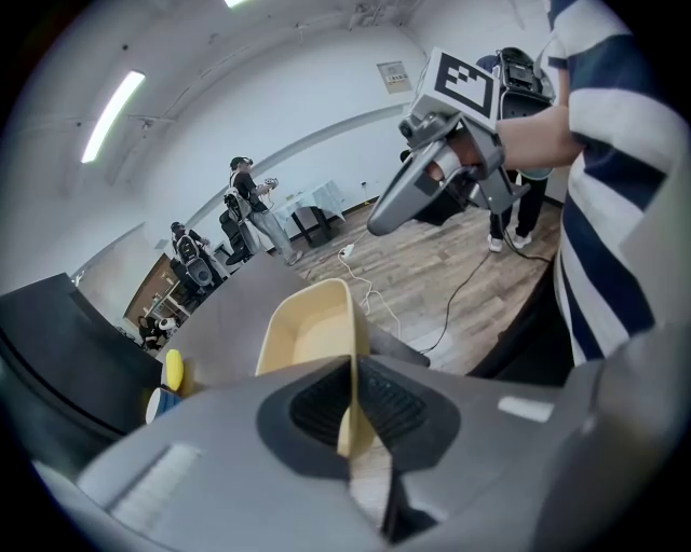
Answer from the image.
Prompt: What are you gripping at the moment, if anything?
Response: You are gripping the edge of a pale yellow, open container.

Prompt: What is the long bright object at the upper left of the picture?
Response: A ceiling light

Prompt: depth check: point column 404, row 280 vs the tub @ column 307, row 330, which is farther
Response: Point column 404, row 280.

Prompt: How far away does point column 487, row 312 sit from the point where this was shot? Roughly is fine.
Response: 0.8 metres.

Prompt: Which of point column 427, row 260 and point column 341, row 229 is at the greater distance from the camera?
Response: Point column 341, row 229.

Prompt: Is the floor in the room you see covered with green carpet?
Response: No, the floor has a wood-look surface.

